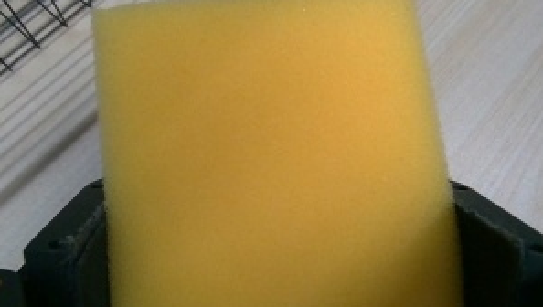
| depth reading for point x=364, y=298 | 8 centimeters |
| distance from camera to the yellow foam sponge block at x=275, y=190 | 8 centimeters |
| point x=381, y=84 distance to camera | 8 centimeters |
